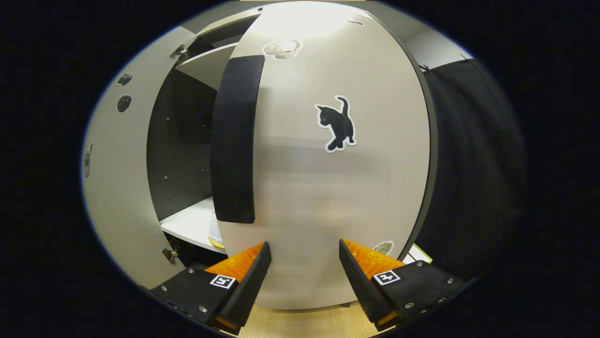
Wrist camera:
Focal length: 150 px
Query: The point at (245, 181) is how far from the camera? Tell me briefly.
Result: Somewhere near 0.111 m.
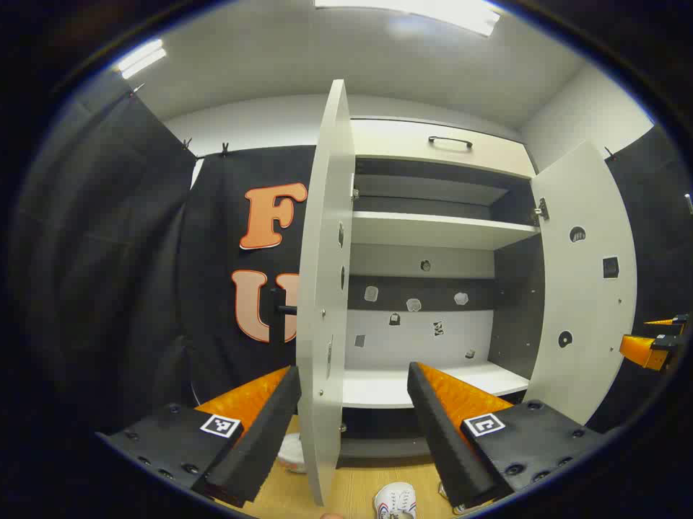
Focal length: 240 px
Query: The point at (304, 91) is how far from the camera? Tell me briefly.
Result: Somewhere near 1.104 m.
